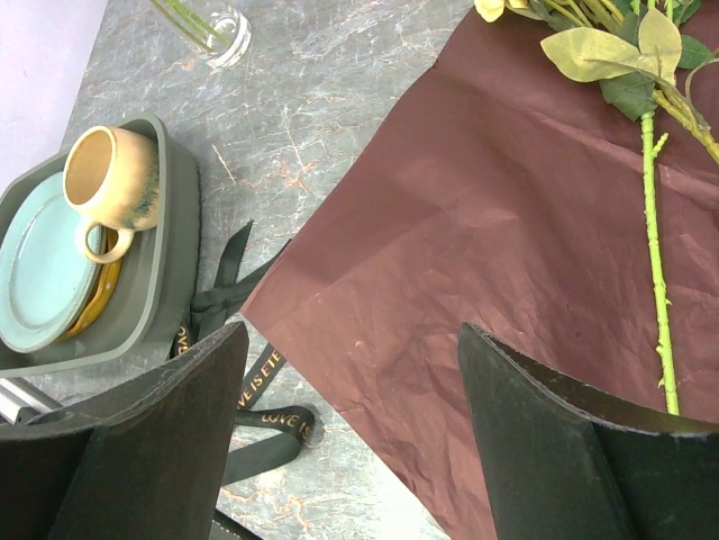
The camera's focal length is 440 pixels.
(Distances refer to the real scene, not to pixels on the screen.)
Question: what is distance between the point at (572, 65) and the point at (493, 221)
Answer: Looks like 0.107 m.

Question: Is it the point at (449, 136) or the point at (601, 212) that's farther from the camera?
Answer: The point at (449, 136), by depth.

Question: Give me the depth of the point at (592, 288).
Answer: It's roughly 0.268 m from the lens.

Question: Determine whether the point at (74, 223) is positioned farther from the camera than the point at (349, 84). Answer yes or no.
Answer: yes

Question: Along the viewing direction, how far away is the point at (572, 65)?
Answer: Looks like 0.272 m.

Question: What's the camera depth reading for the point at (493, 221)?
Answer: Around 0.305 m.

